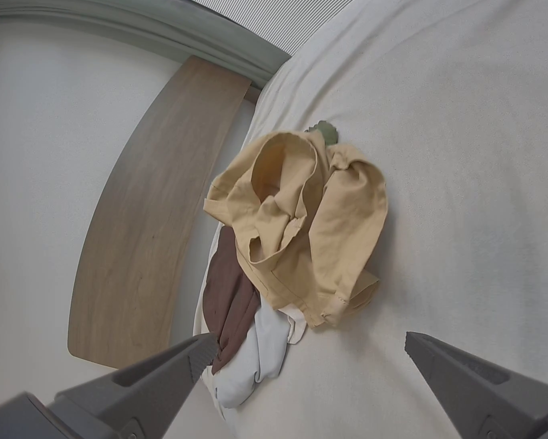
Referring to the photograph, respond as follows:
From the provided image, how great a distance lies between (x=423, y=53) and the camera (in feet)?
0.66

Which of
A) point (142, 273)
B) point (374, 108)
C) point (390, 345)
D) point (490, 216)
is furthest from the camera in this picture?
point (142, 273)

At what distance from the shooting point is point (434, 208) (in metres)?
0.15

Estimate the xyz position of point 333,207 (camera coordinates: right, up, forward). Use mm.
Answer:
(56, 12, 191)

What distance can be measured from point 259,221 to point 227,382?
11.26 inches

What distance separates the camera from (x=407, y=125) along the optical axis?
0.20 metres

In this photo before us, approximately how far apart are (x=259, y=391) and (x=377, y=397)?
0.23m

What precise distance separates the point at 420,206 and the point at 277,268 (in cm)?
16.3

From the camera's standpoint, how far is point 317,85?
46.7 cm

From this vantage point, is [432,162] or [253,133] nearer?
[432,162]

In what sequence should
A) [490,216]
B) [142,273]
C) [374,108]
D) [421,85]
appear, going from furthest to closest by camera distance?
[142,273] → [374,108] → [421,85] → [490,216]

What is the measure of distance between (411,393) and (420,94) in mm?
320

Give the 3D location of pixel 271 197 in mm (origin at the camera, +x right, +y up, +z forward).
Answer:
(-4, 29, 272)

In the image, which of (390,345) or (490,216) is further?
(390,345)

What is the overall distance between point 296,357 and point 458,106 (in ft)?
1.19

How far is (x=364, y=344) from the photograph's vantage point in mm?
170

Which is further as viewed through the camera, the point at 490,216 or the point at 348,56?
the point at 348,56

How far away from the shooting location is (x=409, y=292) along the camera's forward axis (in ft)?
0.49

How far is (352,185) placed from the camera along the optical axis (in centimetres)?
18.8

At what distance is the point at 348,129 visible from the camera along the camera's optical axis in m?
0.30

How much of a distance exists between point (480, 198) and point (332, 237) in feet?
0.44

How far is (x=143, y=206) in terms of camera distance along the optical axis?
759 mm

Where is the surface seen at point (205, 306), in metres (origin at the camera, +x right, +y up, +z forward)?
(-0.180, -0.214, 0.497)
